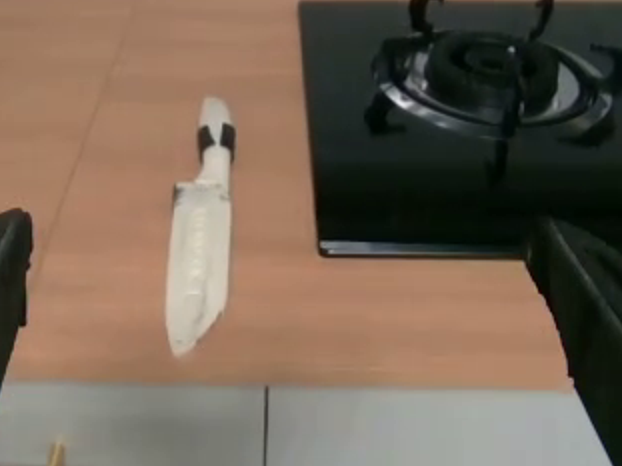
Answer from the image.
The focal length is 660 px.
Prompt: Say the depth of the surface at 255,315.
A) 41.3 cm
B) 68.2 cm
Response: A) 41.3 cm

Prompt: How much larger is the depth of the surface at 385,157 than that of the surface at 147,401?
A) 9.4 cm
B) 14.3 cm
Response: A) 9.4 cm

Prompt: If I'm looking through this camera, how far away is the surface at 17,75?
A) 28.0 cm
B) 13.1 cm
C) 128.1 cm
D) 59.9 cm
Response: D) 59.9 cm

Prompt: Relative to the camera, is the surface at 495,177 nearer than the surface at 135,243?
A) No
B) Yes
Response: A) No

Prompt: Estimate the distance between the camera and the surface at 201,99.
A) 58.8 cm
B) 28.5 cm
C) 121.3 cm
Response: A) 58.8 cm

